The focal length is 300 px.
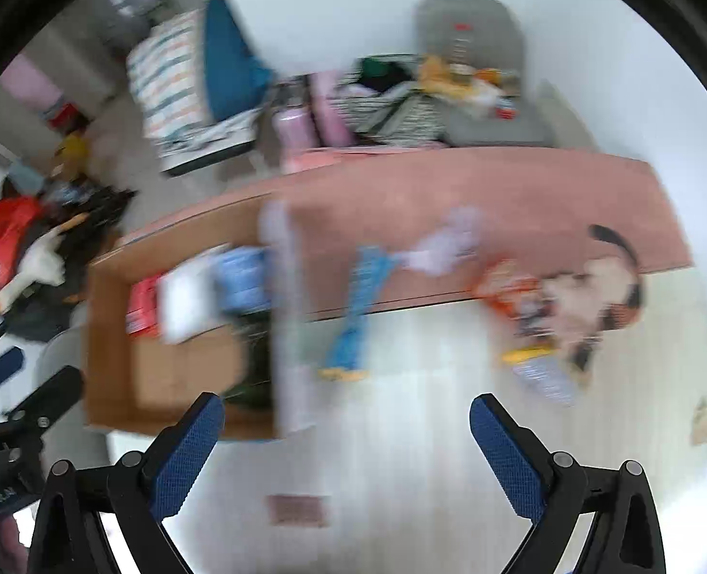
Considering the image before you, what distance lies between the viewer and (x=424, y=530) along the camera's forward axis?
0.263 metres

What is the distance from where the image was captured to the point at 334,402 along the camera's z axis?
1.081 feet

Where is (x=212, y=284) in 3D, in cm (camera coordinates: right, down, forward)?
(-18.2, -0.6, 35.2)

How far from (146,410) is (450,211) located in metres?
0.540

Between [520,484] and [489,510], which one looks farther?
[489,510]

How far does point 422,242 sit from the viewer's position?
13.31 inches

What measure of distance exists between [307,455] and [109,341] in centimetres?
35.4

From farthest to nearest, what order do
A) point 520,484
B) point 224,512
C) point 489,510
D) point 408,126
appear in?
1. point 408,126
2. point 224,512
3. point 489,510
4. point 520,484

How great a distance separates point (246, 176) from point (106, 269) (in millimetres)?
1185

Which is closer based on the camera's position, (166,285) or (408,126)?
(166,285)

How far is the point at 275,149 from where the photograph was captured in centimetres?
124.3

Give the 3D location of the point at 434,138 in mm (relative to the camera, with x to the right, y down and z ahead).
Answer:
(269, -494, 865)

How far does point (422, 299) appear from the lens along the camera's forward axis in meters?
0.351

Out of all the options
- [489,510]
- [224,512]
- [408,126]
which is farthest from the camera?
[408,126]

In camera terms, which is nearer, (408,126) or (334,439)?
(334,439)

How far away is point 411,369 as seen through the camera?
1.079 ft

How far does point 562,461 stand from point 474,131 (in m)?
0.951

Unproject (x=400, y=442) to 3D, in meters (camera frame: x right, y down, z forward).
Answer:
(0.056, 0.178, 0.305)

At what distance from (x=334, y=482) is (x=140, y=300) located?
1.238 feet

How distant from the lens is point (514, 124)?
0.764 meters

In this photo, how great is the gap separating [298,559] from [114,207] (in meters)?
2.032

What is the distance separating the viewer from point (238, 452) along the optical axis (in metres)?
0.324

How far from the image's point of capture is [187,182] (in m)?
1.470
